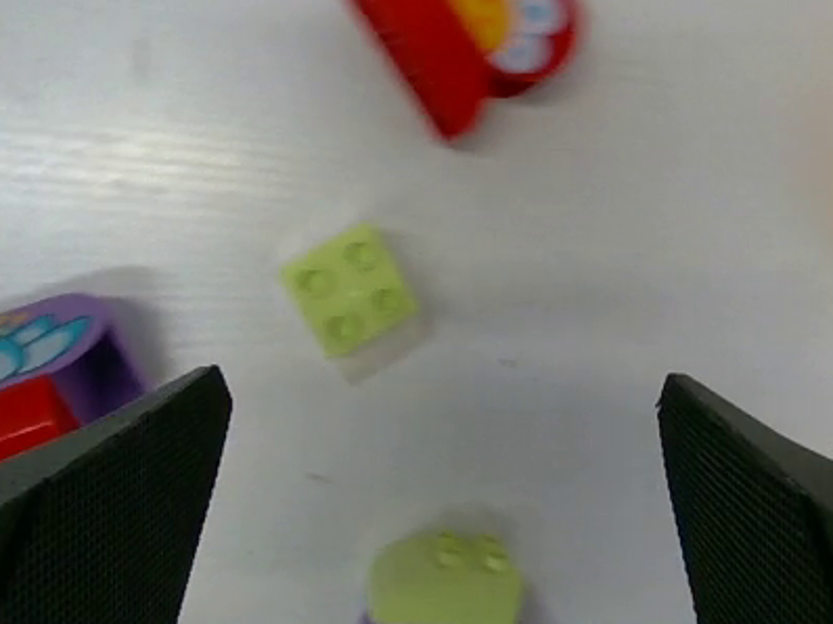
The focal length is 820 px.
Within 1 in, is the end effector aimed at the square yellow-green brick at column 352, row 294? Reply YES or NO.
NO
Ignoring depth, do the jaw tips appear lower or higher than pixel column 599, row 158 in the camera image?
lower
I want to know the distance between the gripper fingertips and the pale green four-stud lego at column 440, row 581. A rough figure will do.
about 5 in
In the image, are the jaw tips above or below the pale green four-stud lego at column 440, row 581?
above
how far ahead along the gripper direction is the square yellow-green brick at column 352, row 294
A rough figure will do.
about 3 in
